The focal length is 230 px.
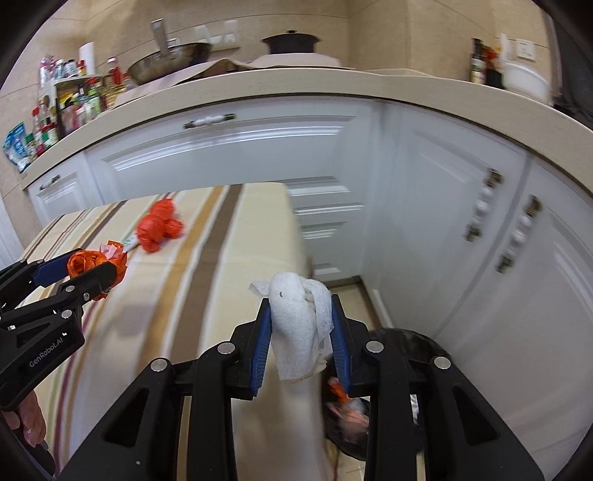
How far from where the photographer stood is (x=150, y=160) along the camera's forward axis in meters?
0.444

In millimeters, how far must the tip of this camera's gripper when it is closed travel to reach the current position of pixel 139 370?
151

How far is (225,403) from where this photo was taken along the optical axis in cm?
5.0

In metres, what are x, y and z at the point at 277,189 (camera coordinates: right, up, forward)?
(-0.037, 0.099, 0.373)

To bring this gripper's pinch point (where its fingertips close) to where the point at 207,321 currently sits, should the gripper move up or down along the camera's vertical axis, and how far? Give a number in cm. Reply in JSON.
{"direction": "down", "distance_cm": 2.7}

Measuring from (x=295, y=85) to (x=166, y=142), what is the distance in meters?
0.322

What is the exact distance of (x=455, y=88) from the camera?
0.213 meters

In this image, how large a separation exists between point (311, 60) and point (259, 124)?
10.87 inches

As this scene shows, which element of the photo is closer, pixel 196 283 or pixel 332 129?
pixel 196 283

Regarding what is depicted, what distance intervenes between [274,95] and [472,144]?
0.404m

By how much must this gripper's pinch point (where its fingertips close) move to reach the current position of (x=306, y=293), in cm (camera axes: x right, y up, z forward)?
(0.2, 1.5, -2.3)

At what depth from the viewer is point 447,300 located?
14.35 inches

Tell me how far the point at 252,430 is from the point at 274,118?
53.4 centimetres

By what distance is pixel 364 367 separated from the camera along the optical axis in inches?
2.64

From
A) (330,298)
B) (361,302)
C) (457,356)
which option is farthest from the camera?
(361,302)

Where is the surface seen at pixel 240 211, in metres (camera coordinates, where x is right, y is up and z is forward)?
(-0.085, 0.053, 0.320)

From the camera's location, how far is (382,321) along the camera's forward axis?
0.666 metres

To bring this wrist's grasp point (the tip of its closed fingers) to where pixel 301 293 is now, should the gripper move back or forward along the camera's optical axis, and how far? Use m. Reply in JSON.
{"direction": "back", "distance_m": 0.024}

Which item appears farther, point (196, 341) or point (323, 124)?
point (323, 124)

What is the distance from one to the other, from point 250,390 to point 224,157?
1.724 feet

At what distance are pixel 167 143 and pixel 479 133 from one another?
0.618 metres

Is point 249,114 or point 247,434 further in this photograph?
point 249,114

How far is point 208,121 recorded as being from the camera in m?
0.401

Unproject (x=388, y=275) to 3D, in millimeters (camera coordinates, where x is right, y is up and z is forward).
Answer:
(257, -79, 622)

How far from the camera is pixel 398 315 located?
0.572 meters

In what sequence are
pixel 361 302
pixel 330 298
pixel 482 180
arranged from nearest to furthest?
pixel 330 298, pixel 482 180, pixel 361 302

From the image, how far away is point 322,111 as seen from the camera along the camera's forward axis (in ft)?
1.491
